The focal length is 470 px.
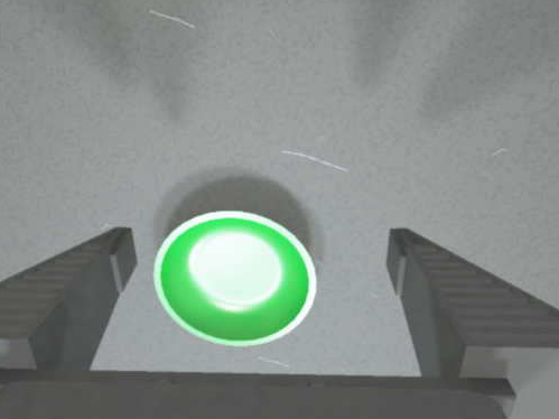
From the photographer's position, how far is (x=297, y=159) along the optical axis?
222 millimetres

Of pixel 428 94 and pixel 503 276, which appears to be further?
pixel 503 276

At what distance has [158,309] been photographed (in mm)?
264

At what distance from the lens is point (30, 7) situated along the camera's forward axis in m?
0.194

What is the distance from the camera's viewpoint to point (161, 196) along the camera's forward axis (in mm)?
232

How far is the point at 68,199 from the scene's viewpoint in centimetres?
23.4

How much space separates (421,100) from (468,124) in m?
0.025

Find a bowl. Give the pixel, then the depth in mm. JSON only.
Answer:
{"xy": [234, 278], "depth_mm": 248}

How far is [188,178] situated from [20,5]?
0.102 m

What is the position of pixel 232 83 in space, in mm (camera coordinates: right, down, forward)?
(-21, -55, 207)

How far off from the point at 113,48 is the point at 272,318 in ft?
0.502

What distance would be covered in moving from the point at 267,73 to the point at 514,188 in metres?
0.127

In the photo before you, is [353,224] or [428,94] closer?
[428,94]

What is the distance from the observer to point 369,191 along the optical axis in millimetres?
228

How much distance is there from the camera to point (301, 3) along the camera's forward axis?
7.54 inches

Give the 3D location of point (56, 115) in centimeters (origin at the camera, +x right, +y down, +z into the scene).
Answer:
(-10.4, -4.3, 21.5)

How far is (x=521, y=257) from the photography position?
0.242m
